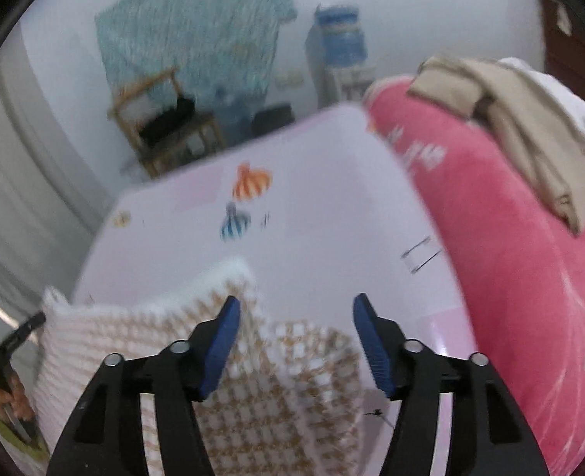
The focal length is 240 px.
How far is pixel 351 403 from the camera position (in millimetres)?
103

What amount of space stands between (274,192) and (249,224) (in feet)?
0.164

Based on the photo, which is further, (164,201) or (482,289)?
(164,201)

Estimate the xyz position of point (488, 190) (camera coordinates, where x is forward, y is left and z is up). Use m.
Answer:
(0.153, -0.171, 0.043)

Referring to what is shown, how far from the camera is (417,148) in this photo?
230mm

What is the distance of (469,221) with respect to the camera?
6.13 inches

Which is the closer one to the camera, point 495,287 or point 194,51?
point 495,287

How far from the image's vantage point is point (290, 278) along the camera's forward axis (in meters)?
0.188

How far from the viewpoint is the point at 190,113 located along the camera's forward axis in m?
0.908

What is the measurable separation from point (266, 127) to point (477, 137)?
3.745ft

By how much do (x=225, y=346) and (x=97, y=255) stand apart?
390 millimetres

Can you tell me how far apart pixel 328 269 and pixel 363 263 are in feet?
0.088

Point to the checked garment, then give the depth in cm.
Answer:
(261,394), 11.8 cm

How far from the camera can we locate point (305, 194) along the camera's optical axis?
9.86 inches

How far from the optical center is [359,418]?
97 millimetres

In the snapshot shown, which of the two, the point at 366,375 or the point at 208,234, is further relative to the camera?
the point at 208,234

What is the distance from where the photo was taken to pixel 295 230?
0.224 metres

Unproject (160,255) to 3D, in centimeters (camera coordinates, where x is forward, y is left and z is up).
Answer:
(26.5, 16.4, -2.1)
